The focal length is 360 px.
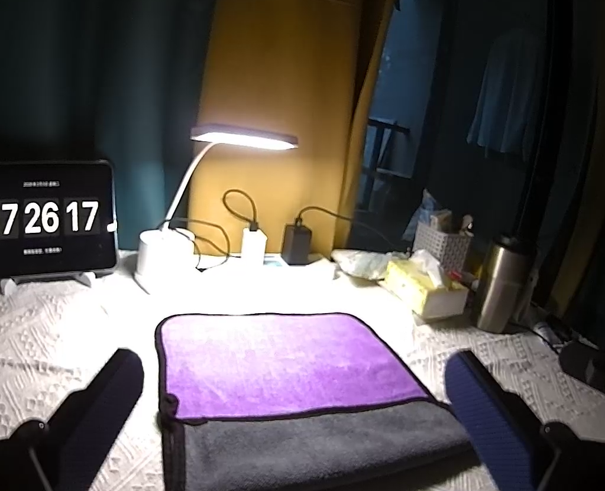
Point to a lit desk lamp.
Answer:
[243,139]

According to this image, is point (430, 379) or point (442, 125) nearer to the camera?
point (430, 379)

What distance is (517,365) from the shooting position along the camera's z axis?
0.459 meters

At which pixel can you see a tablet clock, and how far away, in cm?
(42, 218), 44.4 cm

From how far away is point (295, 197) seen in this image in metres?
0.648

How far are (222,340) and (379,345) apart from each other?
21.4 centimetres

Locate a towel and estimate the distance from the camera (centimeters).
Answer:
(282, 372), 39.4 centimeters

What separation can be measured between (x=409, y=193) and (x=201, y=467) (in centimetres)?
246.9

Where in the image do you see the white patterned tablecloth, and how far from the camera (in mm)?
[16, 360], 284 mm

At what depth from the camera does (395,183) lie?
2.544 meters

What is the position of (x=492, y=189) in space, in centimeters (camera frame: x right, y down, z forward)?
(109.2, -32.4, 186.1)

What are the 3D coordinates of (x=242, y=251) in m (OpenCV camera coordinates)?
(-0.102, 0.010, 0.611)

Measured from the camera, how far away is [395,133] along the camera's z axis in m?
2.621

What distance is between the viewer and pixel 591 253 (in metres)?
0.919

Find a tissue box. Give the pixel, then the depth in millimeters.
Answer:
(430, 286), 532 millimeters

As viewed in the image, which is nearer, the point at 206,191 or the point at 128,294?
the point at 128,294

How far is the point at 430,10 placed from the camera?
84.35 inches

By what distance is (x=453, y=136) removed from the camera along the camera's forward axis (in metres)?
2.143

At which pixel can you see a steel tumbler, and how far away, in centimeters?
[501,283], 53.0 centimeters

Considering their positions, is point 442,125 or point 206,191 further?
point 442,125

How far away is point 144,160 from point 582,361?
1.999 ft

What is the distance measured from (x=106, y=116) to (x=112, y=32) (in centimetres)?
14.3

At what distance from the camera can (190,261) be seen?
573 millimetres
